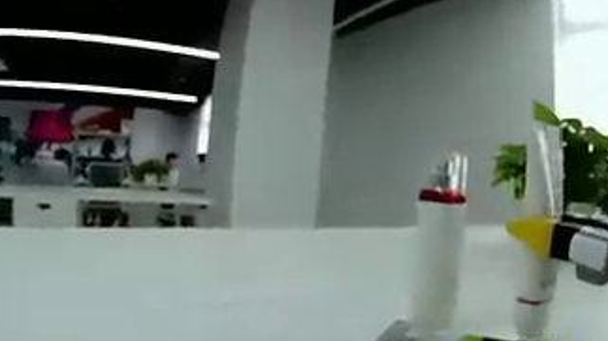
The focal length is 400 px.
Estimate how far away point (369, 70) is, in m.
3.775
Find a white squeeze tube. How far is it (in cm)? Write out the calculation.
Position in the image: (443, 198)
Endpoints: (414, 242), (461, 245)
Size in pixels = sqrt((461 - 414)**2 + (245 - 242)**2) = 47 px
Real size ~ 4.4 cm
Depth = focal length * real size / size in pixels = 400 * 4.4 / 47 = 37.4 cm
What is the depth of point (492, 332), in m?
0.347
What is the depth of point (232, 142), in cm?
263.9
